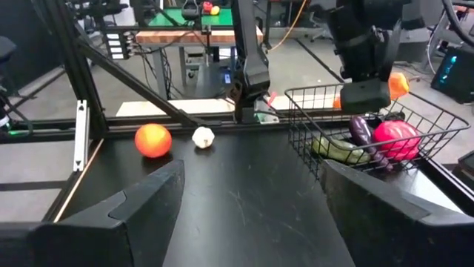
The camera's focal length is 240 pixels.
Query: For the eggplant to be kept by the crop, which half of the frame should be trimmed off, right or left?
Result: left
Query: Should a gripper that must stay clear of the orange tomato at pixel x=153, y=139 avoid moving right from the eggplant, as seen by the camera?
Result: no
